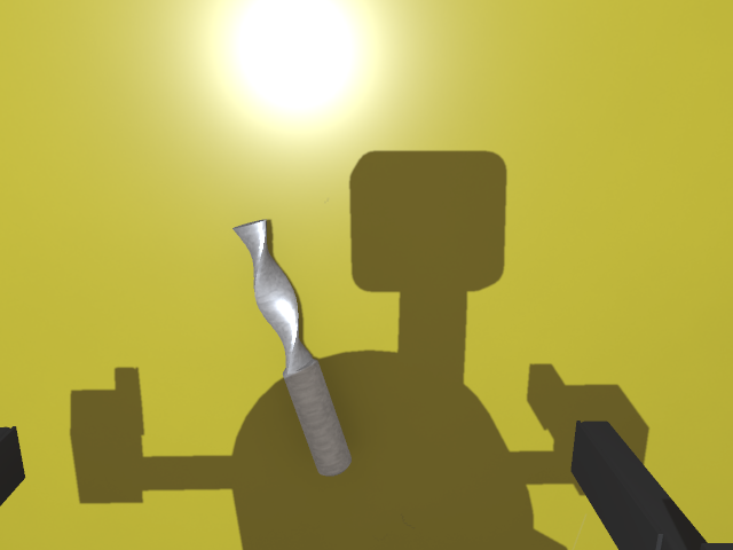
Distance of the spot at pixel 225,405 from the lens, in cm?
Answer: roughly 18 centimetres
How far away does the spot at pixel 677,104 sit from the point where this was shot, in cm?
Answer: roughly 16 centimetres
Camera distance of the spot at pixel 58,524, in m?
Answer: roughly 0.19 metres
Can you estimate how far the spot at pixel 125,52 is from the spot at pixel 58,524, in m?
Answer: roughly 0.15 metres
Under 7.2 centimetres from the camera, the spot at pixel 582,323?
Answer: no
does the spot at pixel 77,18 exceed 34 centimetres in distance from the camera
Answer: no
